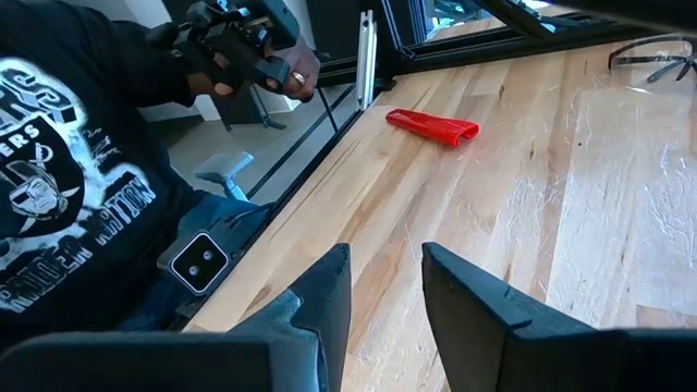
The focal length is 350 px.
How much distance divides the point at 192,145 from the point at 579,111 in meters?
3.312

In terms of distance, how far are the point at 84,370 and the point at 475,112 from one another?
0.428 metres

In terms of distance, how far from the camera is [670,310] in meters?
0.187

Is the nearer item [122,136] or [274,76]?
[274,76]

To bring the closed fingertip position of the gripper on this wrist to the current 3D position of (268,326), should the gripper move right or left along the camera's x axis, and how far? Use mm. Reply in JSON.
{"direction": "left", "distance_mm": 25}

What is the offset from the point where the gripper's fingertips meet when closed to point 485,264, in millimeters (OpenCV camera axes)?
(83, 29, 142)

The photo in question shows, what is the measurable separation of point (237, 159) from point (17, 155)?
414 millimetres

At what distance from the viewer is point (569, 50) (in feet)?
1.446

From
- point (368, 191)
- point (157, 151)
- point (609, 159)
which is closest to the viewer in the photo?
point (609, 159)

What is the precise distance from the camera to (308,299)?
6.8 centimetres

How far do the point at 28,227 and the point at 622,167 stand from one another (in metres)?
0.772

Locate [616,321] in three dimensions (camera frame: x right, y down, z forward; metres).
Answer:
(0.145, 0.068, 0.192)

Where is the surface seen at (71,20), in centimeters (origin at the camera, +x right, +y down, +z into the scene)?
(-47.3, -29.6, 58.2)

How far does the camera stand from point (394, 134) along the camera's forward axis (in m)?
0.441

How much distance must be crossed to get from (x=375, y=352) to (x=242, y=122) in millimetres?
3046

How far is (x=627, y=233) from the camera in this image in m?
0.229

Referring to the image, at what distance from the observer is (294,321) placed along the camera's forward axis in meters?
0.060

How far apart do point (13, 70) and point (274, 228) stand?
1.630ft

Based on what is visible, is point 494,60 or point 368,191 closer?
point 368,191

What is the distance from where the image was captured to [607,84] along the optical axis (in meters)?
0.358

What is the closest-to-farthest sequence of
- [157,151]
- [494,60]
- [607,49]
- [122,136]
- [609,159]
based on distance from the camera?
[609,159], [607,49], [494,60], [122,136], [157,151]

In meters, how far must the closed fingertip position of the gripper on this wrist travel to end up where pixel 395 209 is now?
0.224

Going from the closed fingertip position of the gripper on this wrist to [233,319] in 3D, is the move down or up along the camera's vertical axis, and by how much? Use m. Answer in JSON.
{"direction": "down", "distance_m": 0.086}

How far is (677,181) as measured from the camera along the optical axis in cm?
24.4

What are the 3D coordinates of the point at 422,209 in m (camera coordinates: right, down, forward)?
(0.061, 0.011, 0.318)

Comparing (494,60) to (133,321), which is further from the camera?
(133,321)

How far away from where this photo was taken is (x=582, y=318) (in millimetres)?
200
